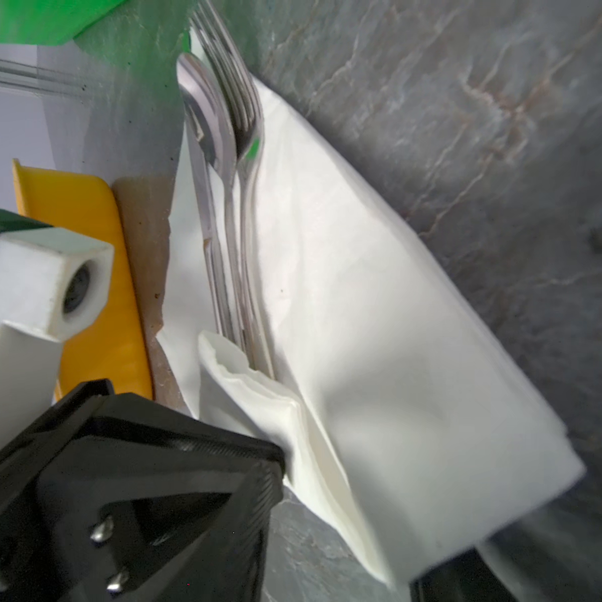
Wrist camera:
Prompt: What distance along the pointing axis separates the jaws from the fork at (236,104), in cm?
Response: 8.6 centimeters

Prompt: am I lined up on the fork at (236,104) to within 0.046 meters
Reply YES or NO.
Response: NO

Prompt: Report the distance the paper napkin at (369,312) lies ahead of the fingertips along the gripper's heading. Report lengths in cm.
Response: 2.4 centimeters

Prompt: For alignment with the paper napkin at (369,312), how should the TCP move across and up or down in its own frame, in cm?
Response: Right by 1.2 centimeters / up by 3.7 centimeters

